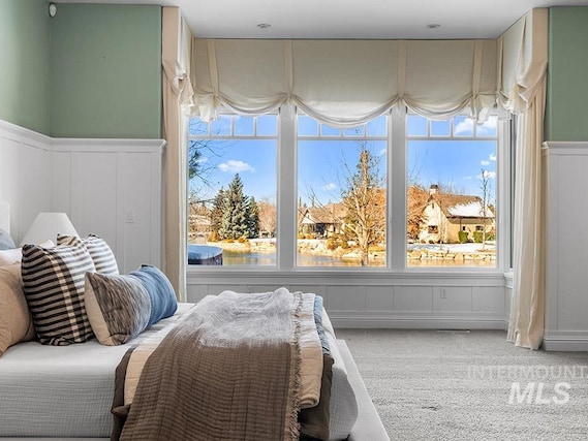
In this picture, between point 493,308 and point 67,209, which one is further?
point 493,308

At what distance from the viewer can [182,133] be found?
5.55 meters

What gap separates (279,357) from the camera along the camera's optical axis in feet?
6.69

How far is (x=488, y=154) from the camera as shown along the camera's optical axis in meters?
6.27

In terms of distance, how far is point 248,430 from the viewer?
189 cm

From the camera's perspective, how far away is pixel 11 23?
4.40 metres

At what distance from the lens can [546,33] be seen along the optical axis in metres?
5.32

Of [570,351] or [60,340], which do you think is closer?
[60,340]

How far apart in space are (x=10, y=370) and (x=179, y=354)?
56cm

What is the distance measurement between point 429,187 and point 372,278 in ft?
3.44

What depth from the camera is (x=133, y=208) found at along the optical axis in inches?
204

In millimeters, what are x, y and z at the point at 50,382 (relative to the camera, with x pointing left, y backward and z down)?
(787, -2063, 524)

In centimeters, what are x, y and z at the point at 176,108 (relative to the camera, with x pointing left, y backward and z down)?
(98, -531, -93)

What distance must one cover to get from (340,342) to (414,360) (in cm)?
127

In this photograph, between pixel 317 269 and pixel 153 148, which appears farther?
pixel 317 269

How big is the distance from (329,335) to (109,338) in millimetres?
941

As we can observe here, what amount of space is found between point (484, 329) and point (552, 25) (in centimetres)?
280

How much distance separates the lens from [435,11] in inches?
209

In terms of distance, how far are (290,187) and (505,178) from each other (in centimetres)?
208

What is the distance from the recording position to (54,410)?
205cm

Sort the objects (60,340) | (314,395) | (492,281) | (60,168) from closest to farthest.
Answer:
(314,395) < (60,340) < (60,168) < (492,281)

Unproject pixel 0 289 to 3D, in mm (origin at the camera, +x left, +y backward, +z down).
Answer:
(1082, -2356, 255)

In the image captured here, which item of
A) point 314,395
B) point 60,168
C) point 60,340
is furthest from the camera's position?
point 60,168
